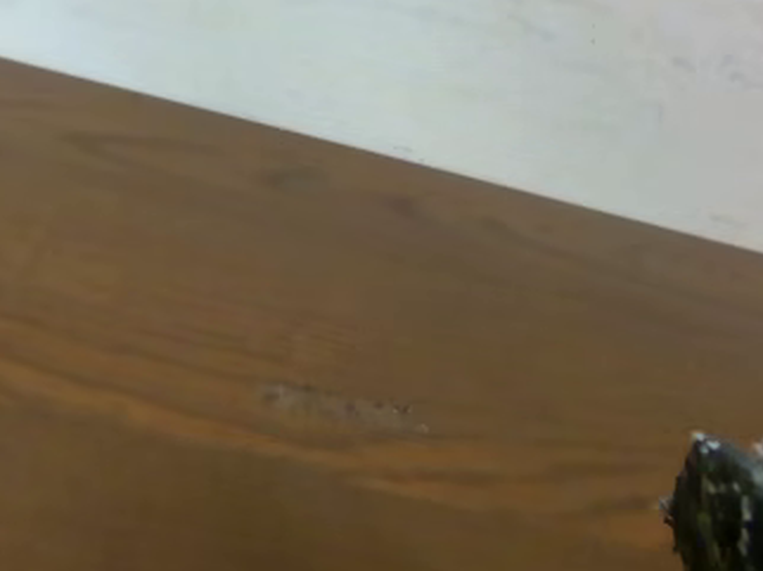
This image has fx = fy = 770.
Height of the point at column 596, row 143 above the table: 5.1 centimetres
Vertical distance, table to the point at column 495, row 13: 12.4 centimetres
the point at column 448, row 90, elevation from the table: 6.2 centimetres
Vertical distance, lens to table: 24.0 centimetres
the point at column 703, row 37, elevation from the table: 14.4 centimetres
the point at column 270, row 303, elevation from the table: 0.0 centimetres
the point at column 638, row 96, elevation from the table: 9.3 centimetres
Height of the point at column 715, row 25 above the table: 15.4 centimetres
